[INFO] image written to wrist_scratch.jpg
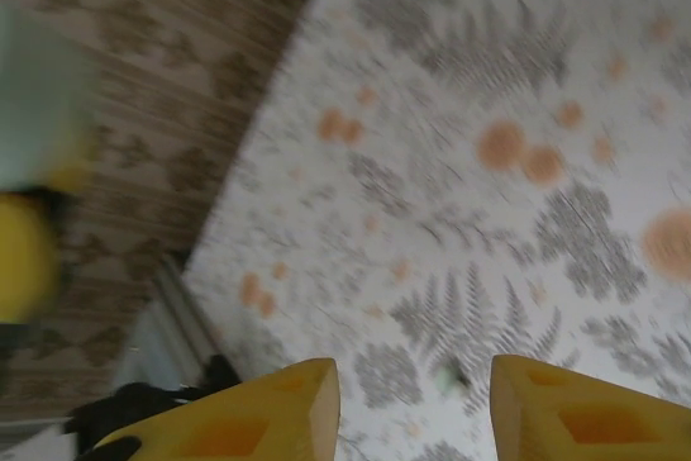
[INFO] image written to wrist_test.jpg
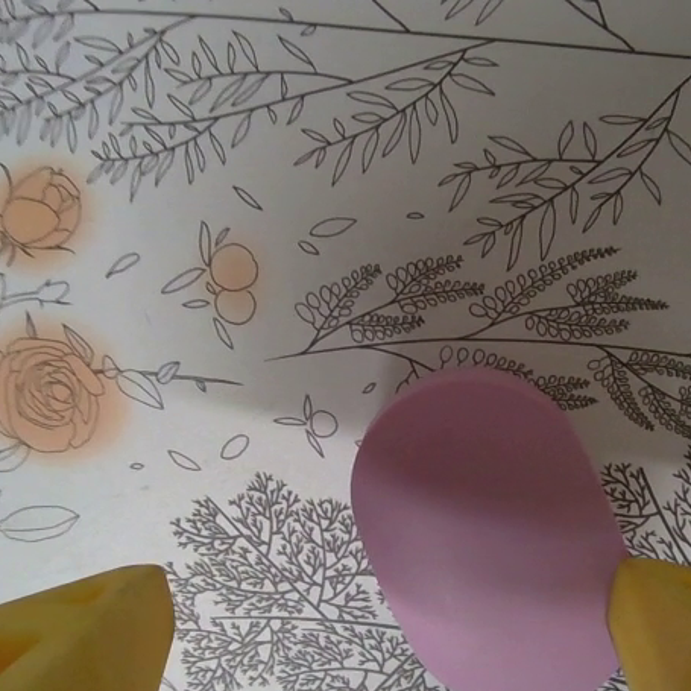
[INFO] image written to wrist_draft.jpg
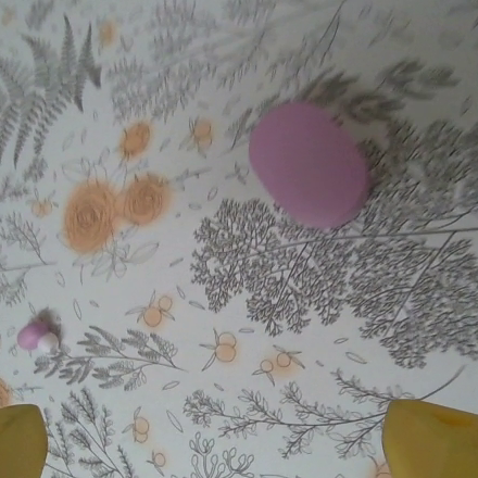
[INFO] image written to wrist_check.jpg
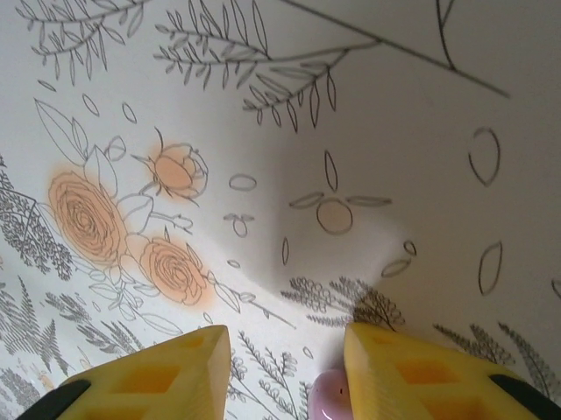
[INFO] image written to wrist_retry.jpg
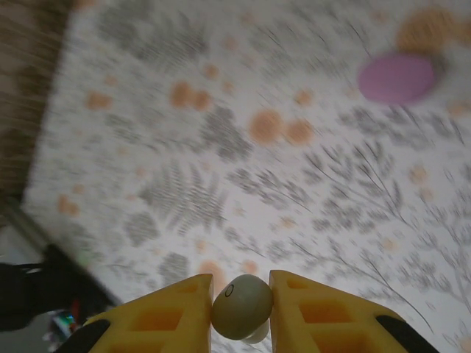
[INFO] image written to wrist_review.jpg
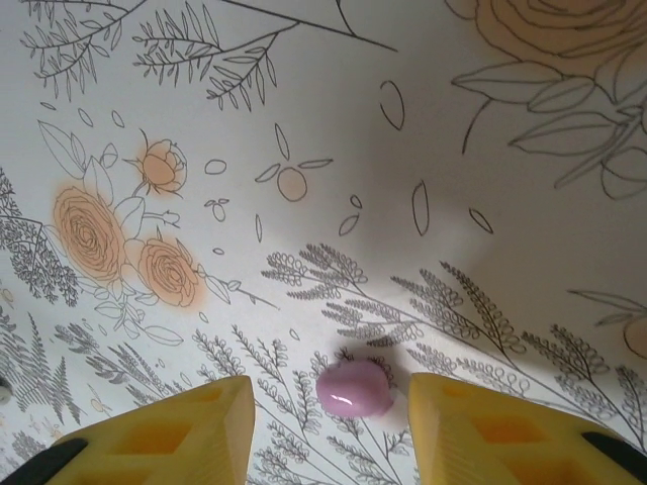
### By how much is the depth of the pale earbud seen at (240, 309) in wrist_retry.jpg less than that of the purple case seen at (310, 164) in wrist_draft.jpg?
102 mm

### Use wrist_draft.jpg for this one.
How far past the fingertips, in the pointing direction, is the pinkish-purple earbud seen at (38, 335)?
about 148 mm

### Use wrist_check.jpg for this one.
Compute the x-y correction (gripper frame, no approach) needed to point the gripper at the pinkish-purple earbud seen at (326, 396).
12 mm to the right, then 21 mm down

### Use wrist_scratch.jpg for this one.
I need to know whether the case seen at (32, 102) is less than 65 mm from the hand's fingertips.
no

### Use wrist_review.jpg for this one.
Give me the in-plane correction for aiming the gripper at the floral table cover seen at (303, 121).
7 mm to the left, then 57 mm up

